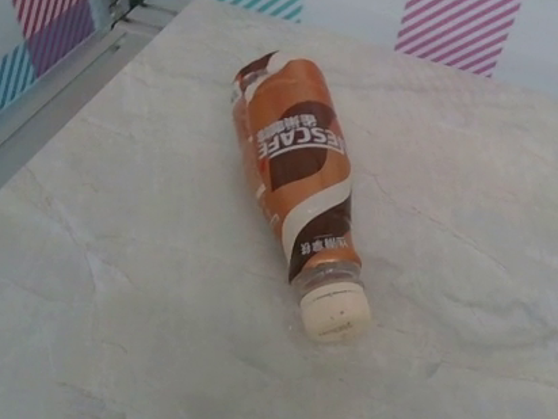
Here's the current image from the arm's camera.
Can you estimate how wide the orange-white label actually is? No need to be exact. Approx. 5 cm
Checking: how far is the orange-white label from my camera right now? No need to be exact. Approx. 27 cm
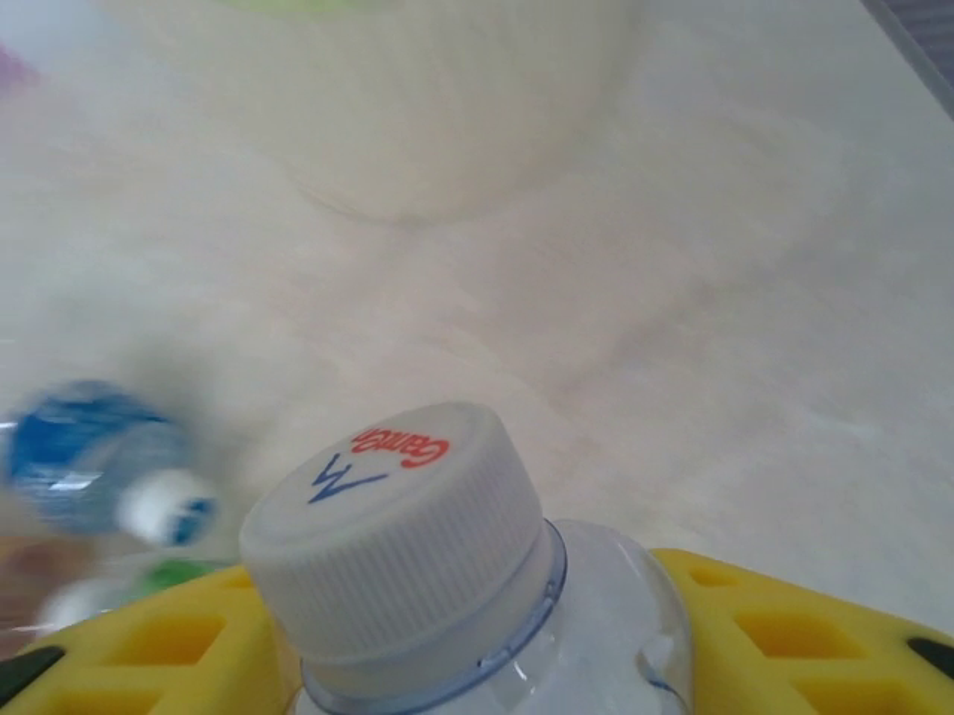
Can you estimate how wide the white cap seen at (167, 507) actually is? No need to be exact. Approx. 4 cm
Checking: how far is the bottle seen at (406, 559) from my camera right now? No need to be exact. Approx. 6 cm
